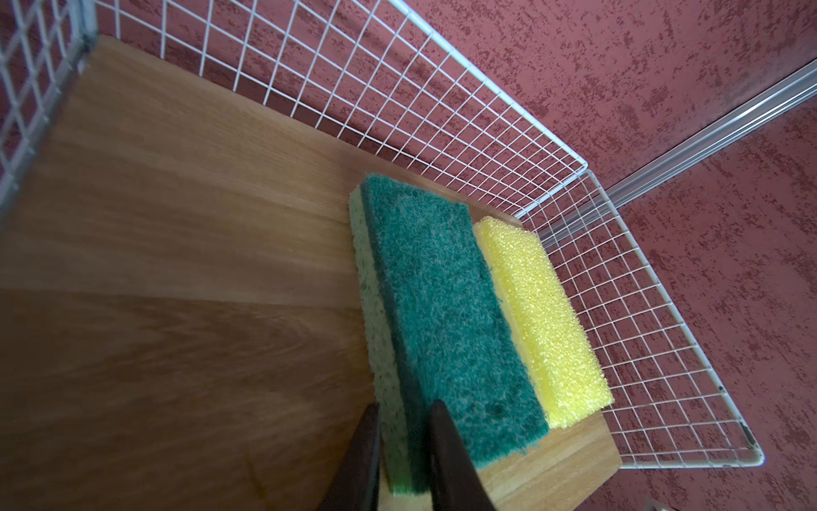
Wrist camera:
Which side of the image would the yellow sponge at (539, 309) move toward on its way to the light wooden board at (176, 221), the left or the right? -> left
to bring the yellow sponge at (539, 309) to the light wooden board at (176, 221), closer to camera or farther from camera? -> closer
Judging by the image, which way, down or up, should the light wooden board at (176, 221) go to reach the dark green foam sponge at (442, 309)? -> down
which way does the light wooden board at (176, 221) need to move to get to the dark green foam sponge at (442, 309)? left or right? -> right
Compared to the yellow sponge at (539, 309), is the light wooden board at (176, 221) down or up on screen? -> up
